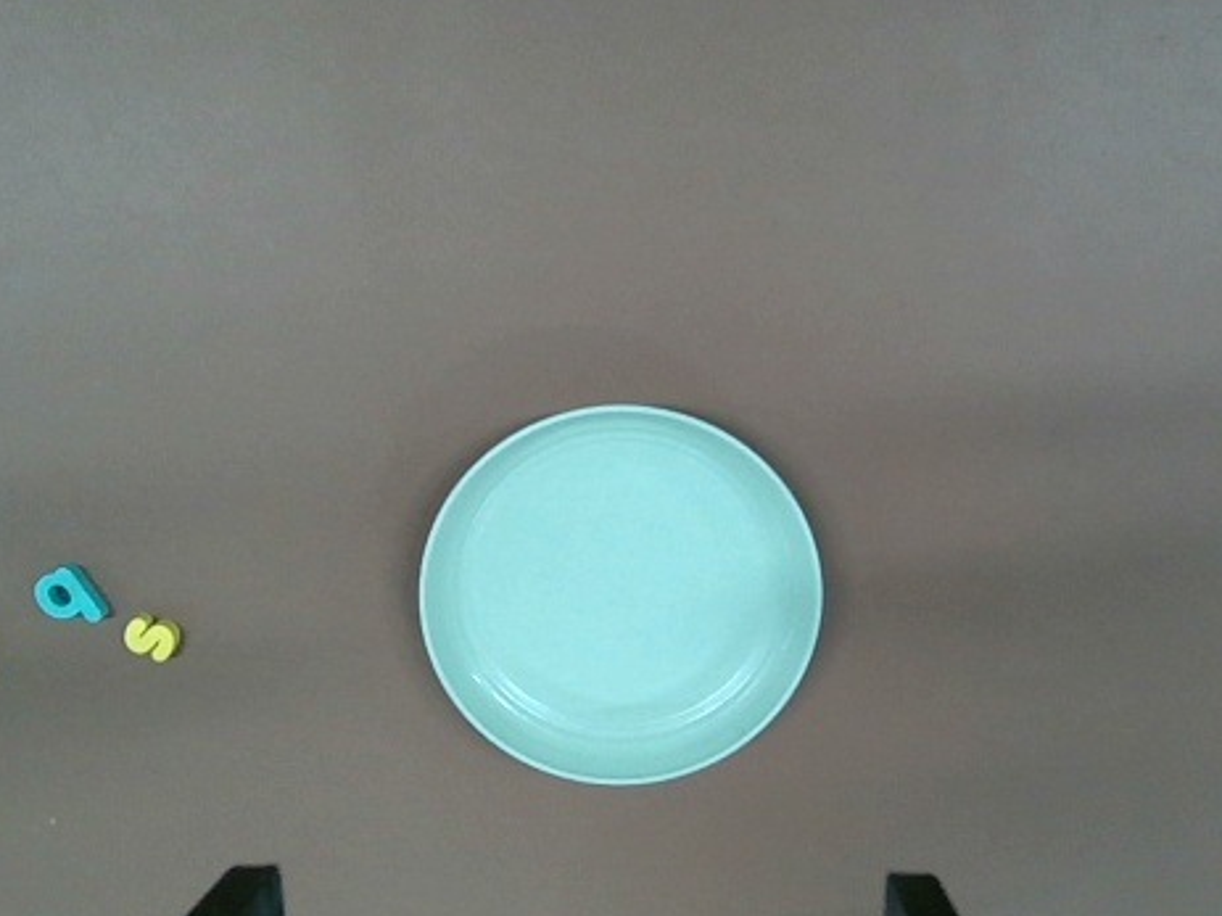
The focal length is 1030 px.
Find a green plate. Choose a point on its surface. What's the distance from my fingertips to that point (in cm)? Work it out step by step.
Where the fingertips would meet: at (593, 896), depth ≈ 16.4 cm
Green plate: at (621, 592), depth ≈ 52.8 cm
Forward = object depth - fingertip depth = 52.8 - 16.4 = 36.4 cm
Right of the fingertips ≈ -0.9 cm
Down from the fingertips ≈ -2.5 cm
Total distance = √(forward² + right² + down²) = √(36.4² + (-0.9)² + (-2.5)²) = 36.5 cm
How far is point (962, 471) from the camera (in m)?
0.519
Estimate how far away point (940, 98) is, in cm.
47.0
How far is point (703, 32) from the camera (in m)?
0.458
